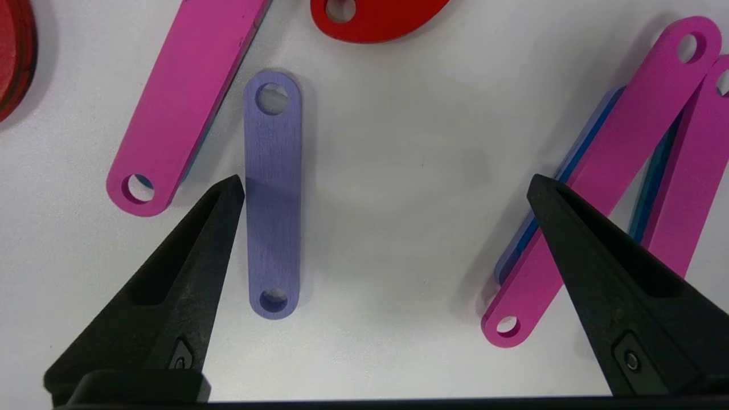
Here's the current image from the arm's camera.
How far from the camera would you say the short purple bar seen at x=274, y=199 is, in centimetres? No need to be exact. Don't use digits. Thirteen centimetres.
Can you estimate how long the short purple bar seen at x=274, y=199 is, in centimetres? No need to be exact. Don't use digits. Nine centimetres.
I'm about to grab the short purple bar seen at x=274, y=199. How wide is it, in centimetres? No need to be exact. Don't use digits. Two centimetres.
